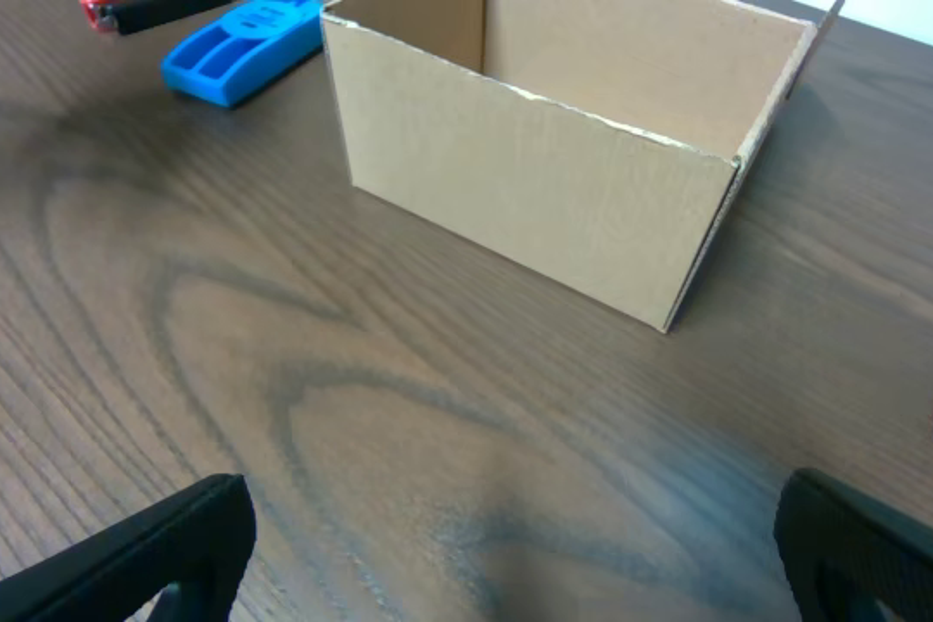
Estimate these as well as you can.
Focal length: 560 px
The gripper's remaining advance to be level with the box at pixel (557, 121) is 15 centimeters.
The fingertips would come level with the blue case at pixel (249, 45) after a forward move of 33 centimeters.
In my own camera frame, to point at the blue case at pixel (249, 45) I have to go up.
Compared with the fingertips, the blue case at pixel (249, 45) sits off to the side by 17 centimeters left.
